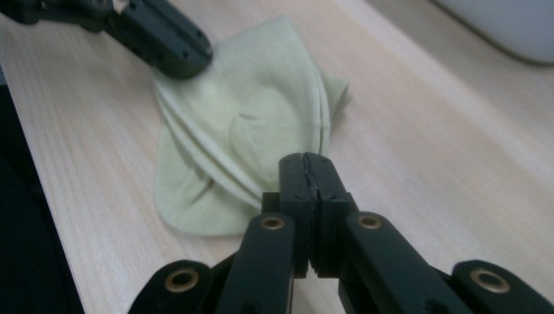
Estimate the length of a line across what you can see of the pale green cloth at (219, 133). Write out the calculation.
True size ≈ 9.4 cm
Endpoints: (154, 195), (306, 52)
Size in the image = √((306 − 154)² + (195 − 52)²) = 209 px
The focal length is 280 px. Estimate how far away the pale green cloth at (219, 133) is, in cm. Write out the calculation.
Distance = focal length × true size / size in the image = 280 × 9.4 / 209 = 12.6 cm
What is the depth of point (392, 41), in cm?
16.5
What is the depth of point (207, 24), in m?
0.175
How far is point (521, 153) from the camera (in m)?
0.135
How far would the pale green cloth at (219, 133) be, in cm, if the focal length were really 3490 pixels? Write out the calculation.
Distance = focal length × true size / size in the image = 3490 × 9.4 / 209 = 157.0 cm
